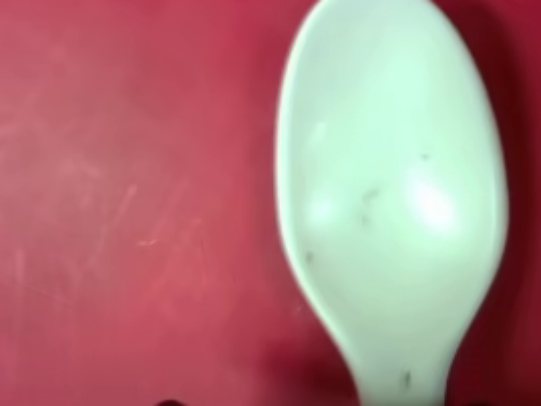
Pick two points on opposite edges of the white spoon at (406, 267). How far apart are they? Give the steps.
Actual size ≈ 2.9 cm
Opposite edges: (292, 267), (497, 267)
Size in the image = 497 − 292 = 205 px
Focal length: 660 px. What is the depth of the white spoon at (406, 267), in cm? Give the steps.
Distance from the camera = focal length × actual size / size in the image = 660 × 2.9 / 205 = 9.3 cm
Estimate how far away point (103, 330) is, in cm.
11.6
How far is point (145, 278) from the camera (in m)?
0.113
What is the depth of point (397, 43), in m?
0.090
